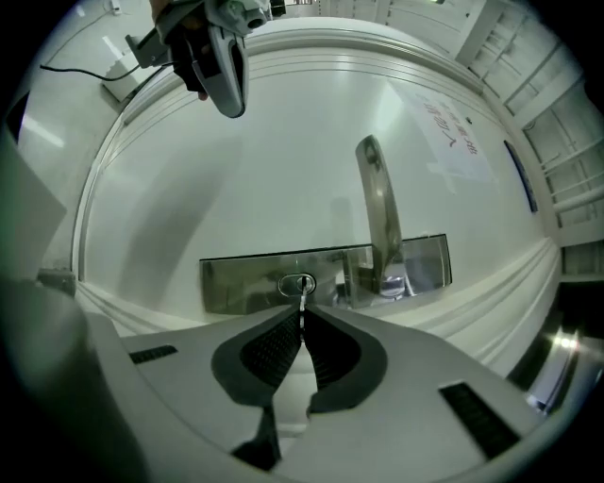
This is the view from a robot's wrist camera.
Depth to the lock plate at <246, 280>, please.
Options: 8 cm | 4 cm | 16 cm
16 cm
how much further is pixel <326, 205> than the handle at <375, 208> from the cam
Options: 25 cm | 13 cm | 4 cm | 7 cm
7 cm
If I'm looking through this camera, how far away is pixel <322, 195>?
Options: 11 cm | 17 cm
17 cm
